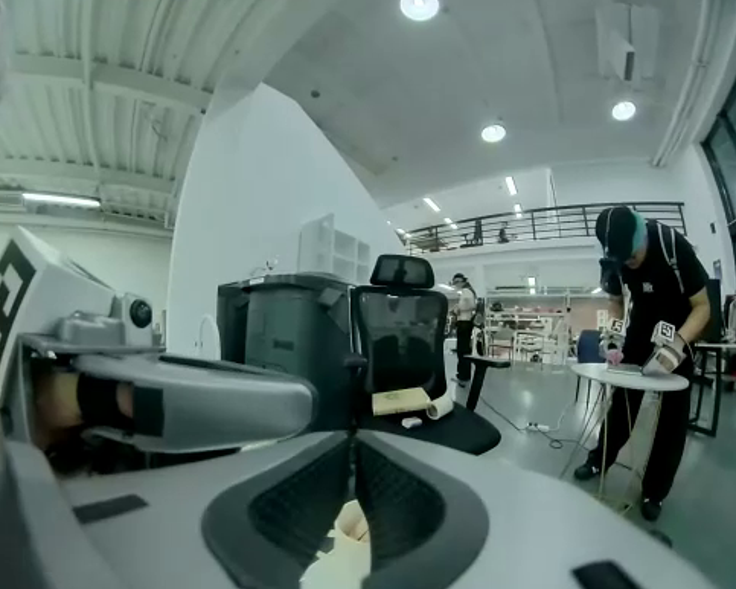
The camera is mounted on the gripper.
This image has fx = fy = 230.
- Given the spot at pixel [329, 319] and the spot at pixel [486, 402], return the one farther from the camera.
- Farther: the spot at pixel [486, 402]
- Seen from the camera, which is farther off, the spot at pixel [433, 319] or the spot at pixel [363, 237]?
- The spot at pixel [363, 237] is deeper.
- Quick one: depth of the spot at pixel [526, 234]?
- Approximately 14.2 feet.
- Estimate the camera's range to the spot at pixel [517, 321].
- Its depth is about 13.8 feet.
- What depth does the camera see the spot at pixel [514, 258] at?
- 14.4 feet from the camera.
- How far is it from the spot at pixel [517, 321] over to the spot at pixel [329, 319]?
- roughly 14.9 feet
